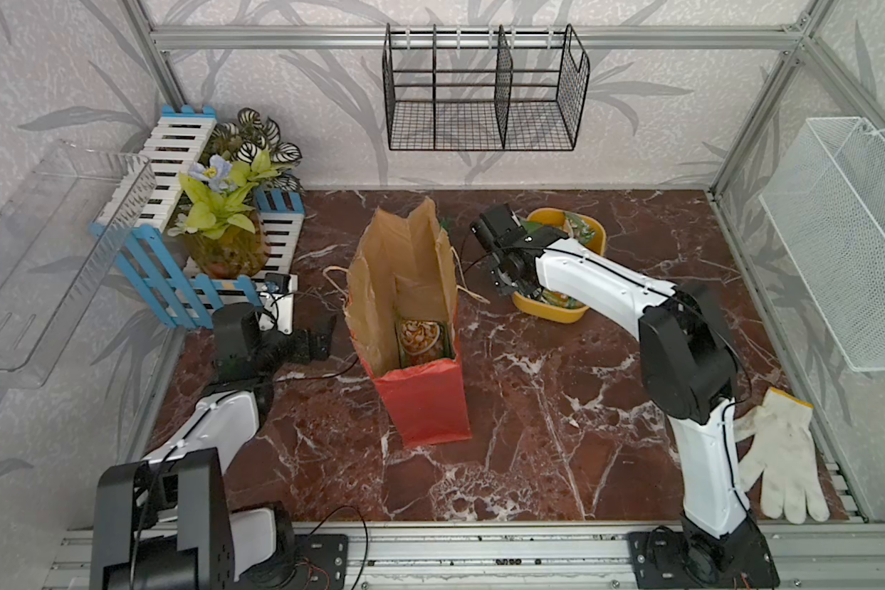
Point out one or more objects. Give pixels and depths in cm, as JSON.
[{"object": "red paper bag", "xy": [405, 292], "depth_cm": 102.0}, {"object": "green soup packet front", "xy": [421, 341], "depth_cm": 95.9}, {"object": "aluminium front rail", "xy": [360, 562], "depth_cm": 75.7}, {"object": "black wire basket", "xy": [444, 89], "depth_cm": 107.8}, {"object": "blue white slatted rack", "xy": [134, 231], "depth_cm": 79.2}, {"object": "glass vase with plants", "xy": [245, 151], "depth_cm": 89.9}]
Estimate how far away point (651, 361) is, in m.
0.554
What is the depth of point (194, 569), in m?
0.415
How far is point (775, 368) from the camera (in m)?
0.953
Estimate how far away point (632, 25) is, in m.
0.975
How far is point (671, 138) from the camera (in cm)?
118.3
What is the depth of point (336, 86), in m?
1.066
